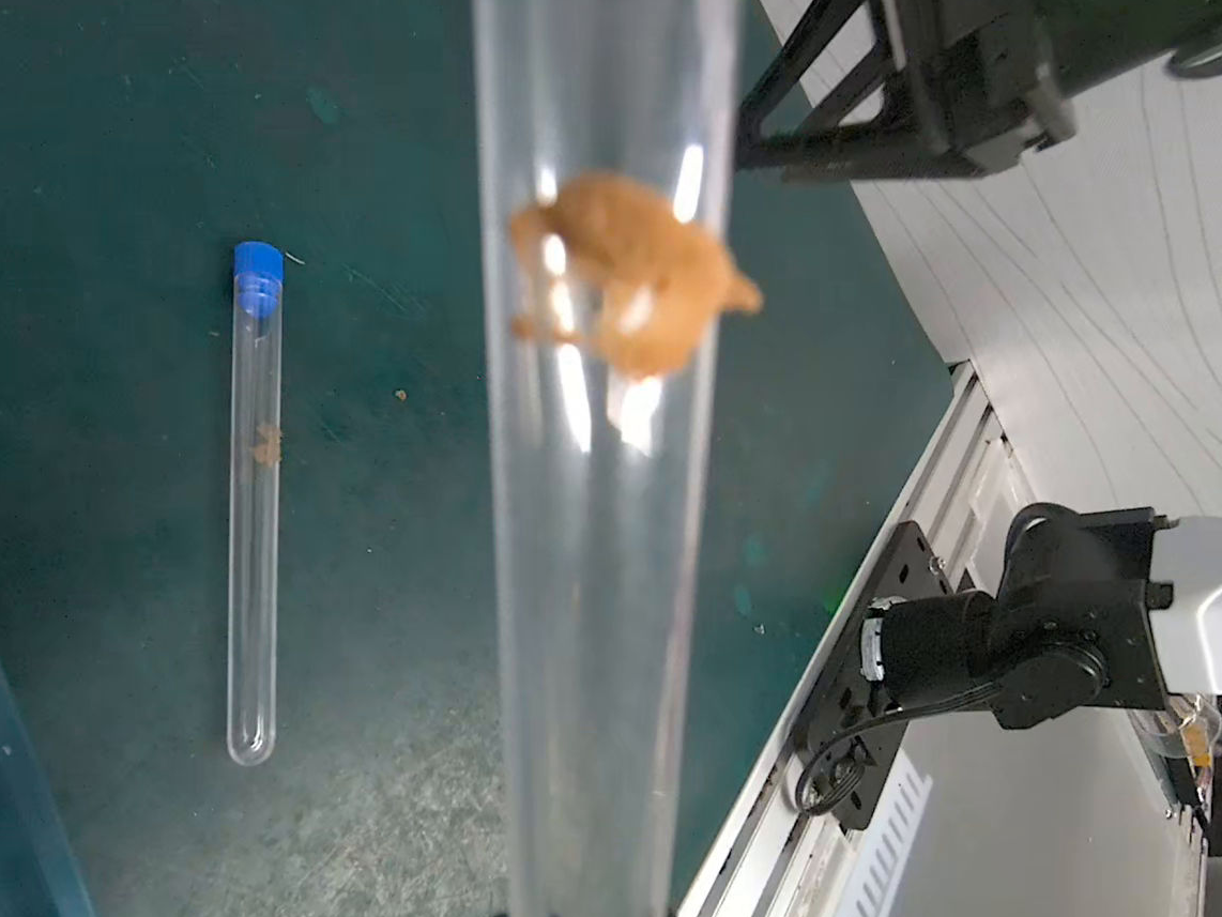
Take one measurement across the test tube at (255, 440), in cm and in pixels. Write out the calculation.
Actual size ≈ 16.0 cm
Endpoints: (251, 764), (258, 242)
Size in the image = √((258 − 251)² + (764 − 242)²) = 522 px
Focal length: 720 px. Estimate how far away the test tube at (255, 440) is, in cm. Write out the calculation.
Depth = focal length × actual size ÷ size in the image = 720 × 16.0 ÷ 522 = 22.1 cm
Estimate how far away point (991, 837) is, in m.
0.487
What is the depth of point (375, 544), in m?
0.260
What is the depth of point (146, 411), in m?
0.223
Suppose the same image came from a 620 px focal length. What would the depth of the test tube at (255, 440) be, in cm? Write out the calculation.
Depth = focal length × actual size ÷ size in the image = 620 × 16.0 ÷ 522 = 19.0 cm
